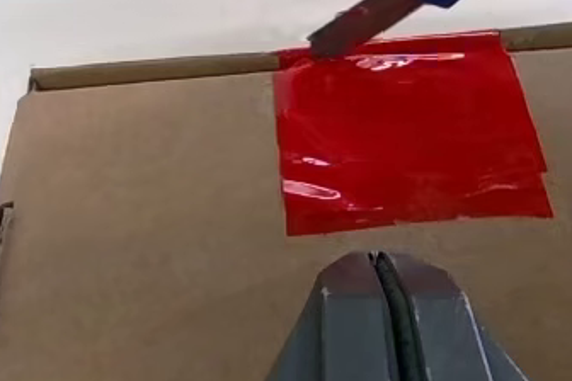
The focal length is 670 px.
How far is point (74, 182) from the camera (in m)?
0.122
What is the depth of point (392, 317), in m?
0.073
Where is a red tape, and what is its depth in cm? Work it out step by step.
Pixel: (409, 130)
Opposite edges: (278, 142), (532, 123)
Span in pixels = √((532 - 278)² + (142 - 123)²) = 255 px
Physical span ≈ 4.9 cm
Distance = focal length · physical span / span in pixels = 670 · 4.9 / 255 = 12.9 cm
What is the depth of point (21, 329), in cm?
10.5
